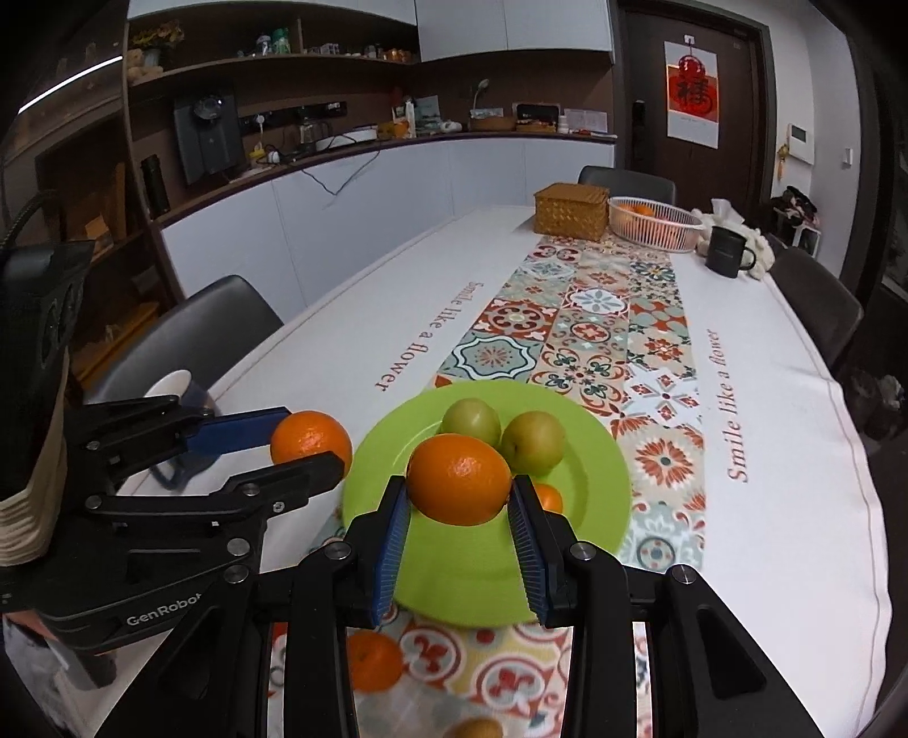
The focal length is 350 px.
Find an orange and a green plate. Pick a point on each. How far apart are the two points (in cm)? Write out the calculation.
Orange: at (458, 480), depth: about 10.2 cm
Green plate: at (458, 575), depth: about 20.7 cm
Offset in the image plane: about 9.4 cm
Depth offset = 20.7 - 10.2 = 10.5 cm
Distance = sqrt(offset in the image plane^2 + depth offset^2) = sqrt(9.4^2 + 10.5^2) = 14.1 cm
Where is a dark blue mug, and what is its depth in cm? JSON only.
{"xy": [175, 472], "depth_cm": 26.0}
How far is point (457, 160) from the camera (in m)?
1.607
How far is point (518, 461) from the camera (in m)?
0.249
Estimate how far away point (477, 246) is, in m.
0.678
